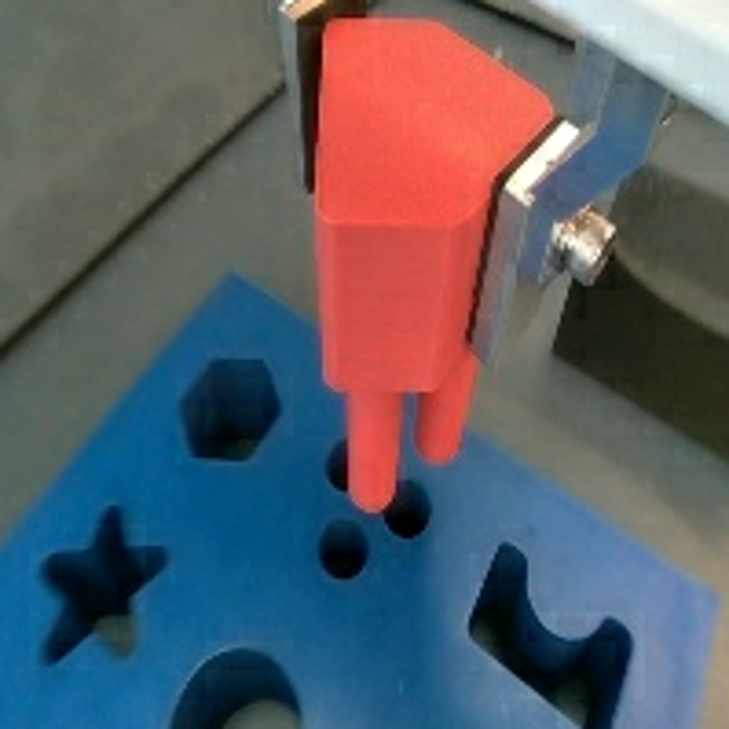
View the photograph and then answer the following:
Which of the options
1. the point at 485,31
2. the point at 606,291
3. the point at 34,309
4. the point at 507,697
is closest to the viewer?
the point at 507,697

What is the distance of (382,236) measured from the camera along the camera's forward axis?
0.11m

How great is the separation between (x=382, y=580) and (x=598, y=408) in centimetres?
15.4

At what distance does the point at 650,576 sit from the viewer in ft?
0.67

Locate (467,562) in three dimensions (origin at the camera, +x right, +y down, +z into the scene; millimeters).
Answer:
(37, 54, 207)

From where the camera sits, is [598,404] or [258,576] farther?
[598,404]

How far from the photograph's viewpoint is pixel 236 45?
1.349 feet

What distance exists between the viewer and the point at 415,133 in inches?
4.73

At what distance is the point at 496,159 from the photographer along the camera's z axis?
0.380 ft

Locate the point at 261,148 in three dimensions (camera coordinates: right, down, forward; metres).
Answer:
(-0.072, -0.115, 0.404)

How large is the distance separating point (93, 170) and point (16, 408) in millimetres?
117

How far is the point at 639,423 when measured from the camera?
0.961ft

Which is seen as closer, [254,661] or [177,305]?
[254,661]

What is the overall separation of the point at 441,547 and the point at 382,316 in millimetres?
108

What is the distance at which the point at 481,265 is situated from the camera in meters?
0.12

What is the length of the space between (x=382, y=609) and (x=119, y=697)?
0.09 metres

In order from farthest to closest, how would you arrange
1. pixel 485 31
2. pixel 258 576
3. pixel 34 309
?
pixel 485 31, pixel 34 309, pixel 258 576

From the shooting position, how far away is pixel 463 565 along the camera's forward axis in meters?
0.21

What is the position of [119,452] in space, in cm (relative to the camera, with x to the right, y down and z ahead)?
(-9.9, 2.7, 23.2)

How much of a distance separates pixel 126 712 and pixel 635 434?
9.68 inches

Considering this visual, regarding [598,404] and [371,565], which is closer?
[371,565]

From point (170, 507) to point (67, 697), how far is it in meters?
0.06

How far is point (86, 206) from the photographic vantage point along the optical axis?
348 mm
